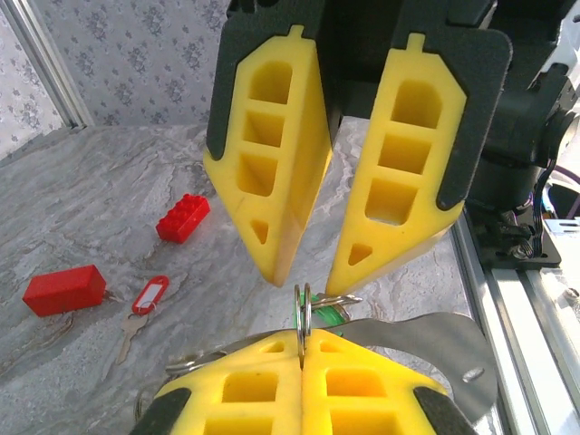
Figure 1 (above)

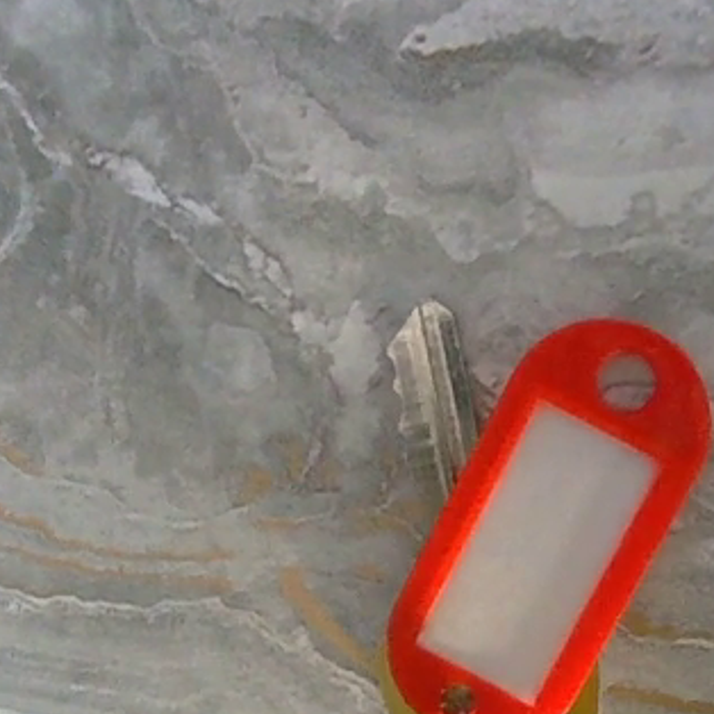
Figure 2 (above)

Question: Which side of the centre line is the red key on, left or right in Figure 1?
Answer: Left.

